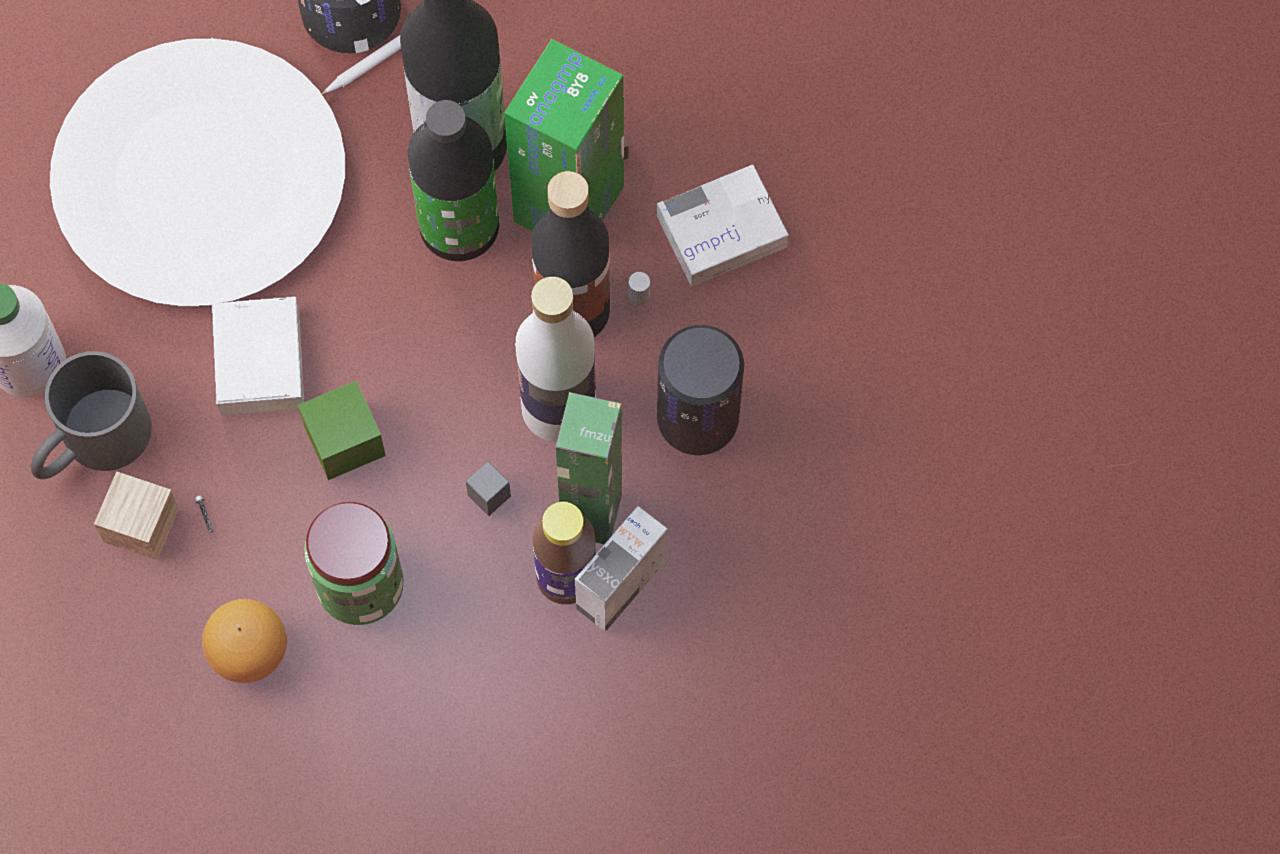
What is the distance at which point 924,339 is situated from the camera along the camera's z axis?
7.918ft

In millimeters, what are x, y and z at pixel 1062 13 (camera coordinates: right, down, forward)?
(358, -350, 2517)

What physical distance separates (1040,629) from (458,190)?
0.57 m

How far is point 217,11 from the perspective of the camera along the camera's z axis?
2.52m

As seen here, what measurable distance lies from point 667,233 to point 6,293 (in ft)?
1.75

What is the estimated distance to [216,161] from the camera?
2.46 meters

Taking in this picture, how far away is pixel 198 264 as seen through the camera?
2425 millimetres

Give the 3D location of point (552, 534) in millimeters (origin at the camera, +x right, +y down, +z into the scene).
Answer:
(-65, 80, 2211)

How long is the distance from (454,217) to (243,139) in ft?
0.75

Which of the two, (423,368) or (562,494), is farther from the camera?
(423,368)

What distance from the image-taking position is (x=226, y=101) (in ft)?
8.14

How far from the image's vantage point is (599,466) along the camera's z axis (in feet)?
7.15

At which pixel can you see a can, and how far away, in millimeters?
(699, 389), 2267 millimeters

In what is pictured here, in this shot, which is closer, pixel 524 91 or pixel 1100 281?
pixel 524 91

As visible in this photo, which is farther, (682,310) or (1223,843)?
(682,310)

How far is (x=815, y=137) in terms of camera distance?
2476 millimetres

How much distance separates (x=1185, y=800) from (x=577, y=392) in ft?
1.85

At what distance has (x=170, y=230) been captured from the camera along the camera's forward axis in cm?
244.0
